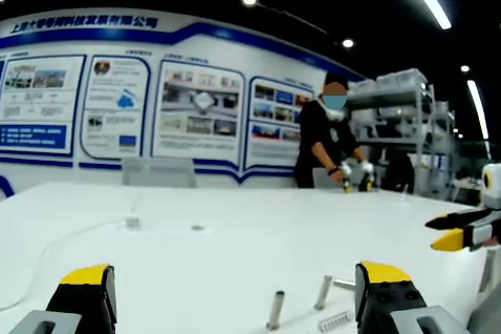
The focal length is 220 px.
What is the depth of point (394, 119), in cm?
293.3
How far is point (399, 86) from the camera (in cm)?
182.2
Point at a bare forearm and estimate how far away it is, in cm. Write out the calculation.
Location: (317, 149)
Edges: (314, 144), (330, 168)
Size in the image = sqrt((330 - 314)^2 + (168 - 144)^2) = 29 px
Actual size: about 19.8 cm
Depth = focal length * actual size / size in the image = 220 * 19.8 / 29 = 150.2 cm
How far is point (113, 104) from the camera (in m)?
1.939
